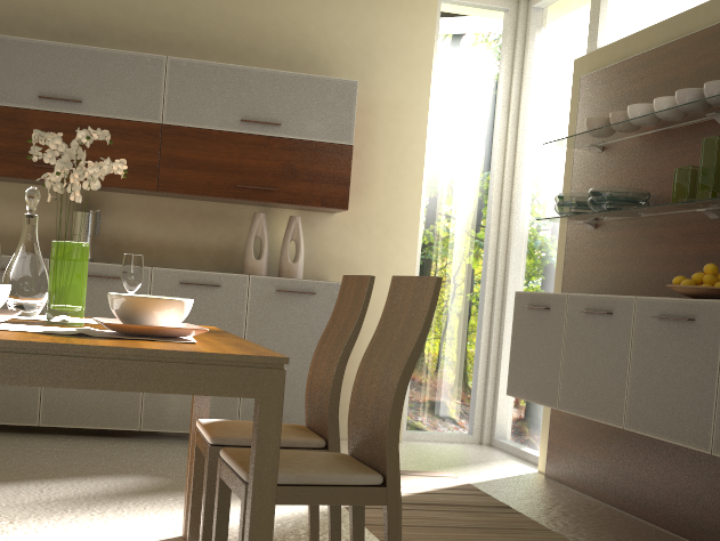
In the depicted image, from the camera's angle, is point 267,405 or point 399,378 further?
point 399,378

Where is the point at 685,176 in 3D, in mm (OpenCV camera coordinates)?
(1355, -389, 4331)

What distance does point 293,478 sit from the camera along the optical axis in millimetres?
2606

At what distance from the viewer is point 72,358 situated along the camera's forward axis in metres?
2.26

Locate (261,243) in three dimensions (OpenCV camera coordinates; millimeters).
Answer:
(-603, -163, 6207)

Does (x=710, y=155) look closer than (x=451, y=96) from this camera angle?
Yes

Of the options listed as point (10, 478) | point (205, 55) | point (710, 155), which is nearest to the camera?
point (710, 155)

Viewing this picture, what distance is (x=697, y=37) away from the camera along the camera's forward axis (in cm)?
472

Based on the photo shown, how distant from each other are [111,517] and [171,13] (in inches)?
137

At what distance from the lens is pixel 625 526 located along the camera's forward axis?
4580 millimetres

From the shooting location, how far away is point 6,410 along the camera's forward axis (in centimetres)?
566

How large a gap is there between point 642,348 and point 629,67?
67.3 inches

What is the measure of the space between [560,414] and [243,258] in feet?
7.13

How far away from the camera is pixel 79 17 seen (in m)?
6.11

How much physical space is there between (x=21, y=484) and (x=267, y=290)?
212 cm

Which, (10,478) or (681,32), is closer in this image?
(10,478)

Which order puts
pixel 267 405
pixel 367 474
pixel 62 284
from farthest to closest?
1. pixel 62 284
2. pixel 367 474
3. pixel 267 405

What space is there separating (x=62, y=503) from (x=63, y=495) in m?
0.16

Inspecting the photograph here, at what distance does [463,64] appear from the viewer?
6.89 metres

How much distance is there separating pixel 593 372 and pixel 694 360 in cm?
76

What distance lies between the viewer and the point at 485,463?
6047 mm

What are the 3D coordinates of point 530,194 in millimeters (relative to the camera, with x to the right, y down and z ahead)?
(1099, -488, 6669)

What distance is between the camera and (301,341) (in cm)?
612
